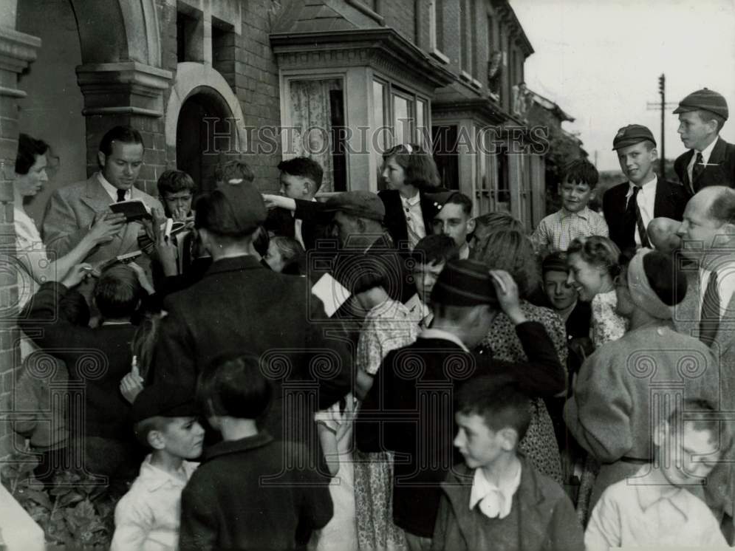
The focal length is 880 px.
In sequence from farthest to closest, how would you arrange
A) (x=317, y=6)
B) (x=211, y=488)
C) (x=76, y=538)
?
(x=317, y=6)
(x=76, y=538)
(x=211, y=488)

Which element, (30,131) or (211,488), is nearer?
(211,488)

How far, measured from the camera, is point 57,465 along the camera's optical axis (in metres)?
3.68

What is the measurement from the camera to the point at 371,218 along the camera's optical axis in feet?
12.1

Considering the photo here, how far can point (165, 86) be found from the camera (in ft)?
18.2

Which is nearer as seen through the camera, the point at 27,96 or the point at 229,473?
the point at 229,473

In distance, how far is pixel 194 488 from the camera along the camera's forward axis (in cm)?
261

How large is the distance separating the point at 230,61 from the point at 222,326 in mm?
4549

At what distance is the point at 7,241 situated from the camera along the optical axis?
3853 mm

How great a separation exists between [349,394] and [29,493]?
1.46 m

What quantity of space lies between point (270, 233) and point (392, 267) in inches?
35.7

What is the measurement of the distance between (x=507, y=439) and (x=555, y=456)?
594 mm

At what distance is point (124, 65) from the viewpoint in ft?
17.2

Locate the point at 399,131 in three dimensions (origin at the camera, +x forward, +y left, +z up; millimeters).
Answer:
(9211, -332, 1512)

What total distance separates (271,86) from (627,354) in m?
5.10

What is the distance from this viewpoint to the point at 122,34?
5253 mm

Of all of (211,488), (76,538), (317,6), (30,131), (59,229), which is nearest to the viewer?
(211,488)

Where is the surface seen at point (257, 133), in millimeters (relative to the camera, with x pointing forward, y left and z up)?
(7168, 897, 1158)

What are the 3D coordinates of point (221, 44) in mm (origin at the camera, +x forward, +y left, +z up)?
(6843, 1137, 1795)

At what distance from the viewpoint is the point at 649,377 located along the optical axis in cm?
304

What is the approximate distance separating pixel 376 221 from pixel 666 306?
49.0 inches

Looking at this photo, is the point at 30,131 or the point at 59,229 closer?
the point at 59,229

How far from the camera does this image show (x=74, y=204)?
4417 mm
